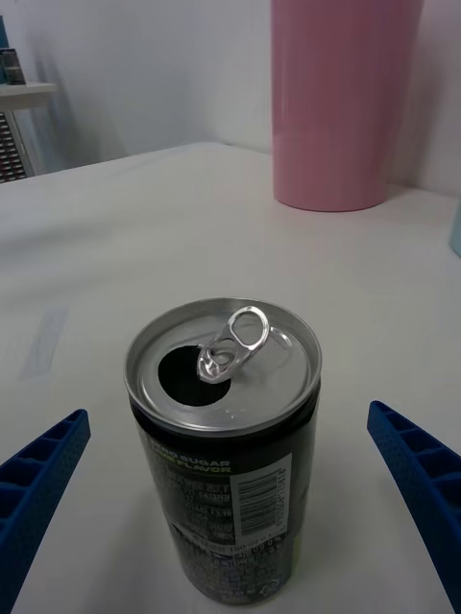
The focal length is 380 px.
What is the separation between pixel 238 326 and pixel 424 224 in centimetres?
38.7

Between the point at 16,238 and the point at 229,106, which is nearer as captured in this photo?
the point at 16,238

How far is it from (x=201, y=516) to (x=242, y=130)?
784 mm

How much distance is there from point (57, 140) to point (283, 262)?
198.0 centimetres

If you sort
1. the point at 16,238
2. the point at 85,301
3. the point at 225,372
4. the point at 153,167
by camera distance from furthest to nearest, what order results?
the point at 153,167
the point at 16,238
the point at 85,301
the point at 225,372

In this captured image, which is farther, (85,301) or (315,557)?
(85,301)

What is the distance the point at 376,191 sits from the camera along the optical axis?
45.6 cm

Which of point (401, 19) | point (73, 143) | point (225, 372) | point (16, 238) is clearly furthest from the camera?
point (73, 143)

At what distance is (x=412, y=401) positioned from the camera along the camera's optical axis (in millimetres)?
211

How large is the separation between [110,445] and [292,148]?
15.14 inches

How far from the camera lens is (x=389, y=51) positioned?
37.0cm

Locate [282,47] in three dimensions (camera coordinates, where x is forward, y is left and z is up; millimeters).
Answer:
(394, -59, 278)

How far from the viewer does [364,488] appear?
17.1 centimetres

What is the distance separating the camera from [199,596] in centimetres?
14.0

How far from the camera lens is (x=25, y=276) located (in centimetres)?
36.4

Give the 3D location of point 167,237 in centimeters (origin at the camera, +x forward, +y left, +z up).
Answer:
(42.2, 6.6, 8.1)

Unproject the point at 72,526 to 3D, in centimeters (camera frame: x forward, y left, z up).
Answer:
(16.4, 6.8, -9.5)

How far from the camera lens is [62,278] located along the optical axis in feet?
1.167

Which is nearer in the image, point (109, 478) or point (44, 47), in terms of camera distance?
point (109, 478)

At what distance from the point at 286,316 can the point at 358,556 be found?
10.9 centimetres

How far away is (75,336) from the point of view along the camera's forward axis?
0.919 ft

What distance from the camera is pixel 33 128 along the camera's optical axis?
222.2 centimetres

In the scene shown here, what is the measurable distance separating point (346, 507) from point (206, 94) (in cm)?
85.7
